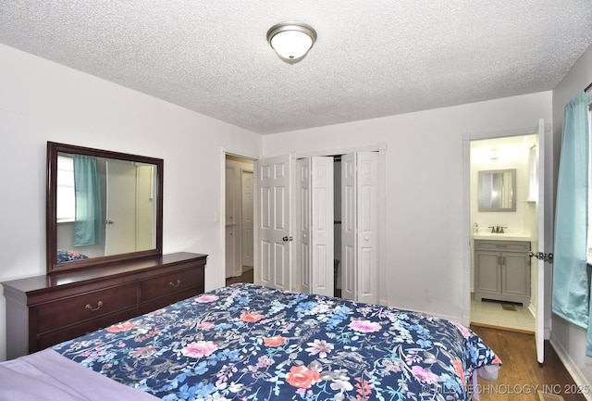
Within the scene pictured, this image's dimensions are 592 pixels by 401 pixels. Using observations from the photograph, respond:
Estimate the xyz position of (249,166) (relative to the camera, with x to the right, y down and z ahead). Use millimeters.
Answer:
(-960, -704, 6055)

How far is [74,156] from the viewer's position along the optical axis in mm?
2359

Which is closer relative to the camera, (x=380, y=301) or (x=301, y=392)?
(x=301, y=392)

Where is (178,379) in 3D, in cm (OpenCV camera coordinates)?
(-44, 66, 109)

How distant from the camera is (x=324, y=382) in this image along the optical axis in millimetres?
1071

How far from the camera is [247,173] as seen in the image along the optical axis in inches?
242

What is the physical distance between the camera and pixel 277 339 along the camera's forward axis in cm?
142

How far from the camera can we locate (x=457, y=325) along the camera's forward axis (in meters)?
1.67

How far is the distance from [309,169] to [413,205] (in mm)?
1465

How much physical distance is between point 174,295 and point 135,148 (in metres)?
1.43

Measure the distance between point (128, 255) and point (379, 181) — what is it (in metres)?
2.90

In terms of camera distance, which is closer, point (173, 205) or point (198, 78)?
point (198, 78)

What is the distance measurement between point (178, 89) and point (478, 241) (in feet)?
13.8

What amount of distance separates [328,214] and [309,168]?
71cm

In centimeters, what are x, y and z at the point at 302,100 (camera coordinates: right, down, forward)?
(6, -106, 312)

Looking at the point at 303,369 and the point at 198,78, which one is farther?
the point at 198,78

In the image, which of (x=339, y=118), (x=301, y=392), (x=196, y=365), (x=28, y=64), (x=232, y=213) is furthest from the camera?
(x=232, y=213)

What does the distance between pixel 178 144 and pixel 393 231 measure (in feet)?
8.90

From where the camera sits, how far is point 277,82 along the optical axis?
2656 mm

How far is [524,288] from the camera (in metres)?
3.87

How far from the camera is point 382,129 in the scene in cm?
372

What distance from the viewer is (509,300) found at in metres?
3.94

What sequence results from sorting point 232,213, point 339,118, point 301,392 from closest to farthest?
point 301,392
point 339,118
point 232,213
